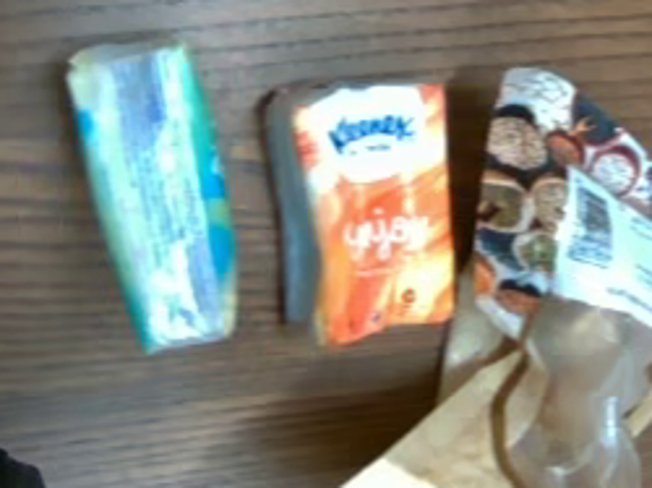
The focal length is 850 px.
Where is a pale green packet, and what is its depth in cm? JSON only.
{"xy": [134, 84], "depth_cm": 19.5}
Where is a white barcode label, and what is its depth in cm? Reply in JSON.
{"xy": [608, 241], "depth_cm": 25.1}
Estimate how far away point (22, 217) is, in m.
0.24
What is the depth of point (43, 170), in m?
0.24
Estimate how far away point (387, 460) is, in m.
0.23
